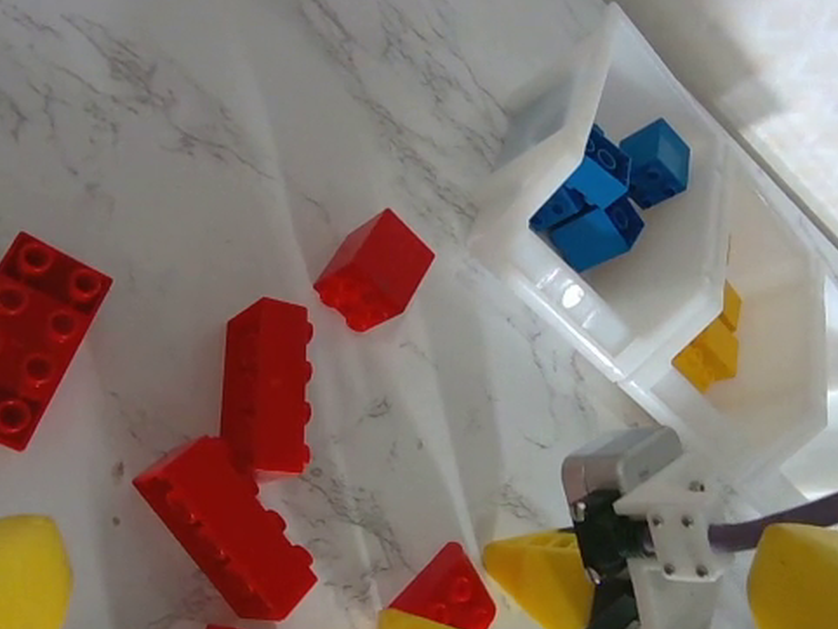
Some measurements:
The arm's lateral step to align the jaws with the loose red bricks at (x=263, y=386) is 5 centimetres left.
The approach depth from the fingertips to the loose red bricks at (x=263, y=386) is about 13 centimetres.
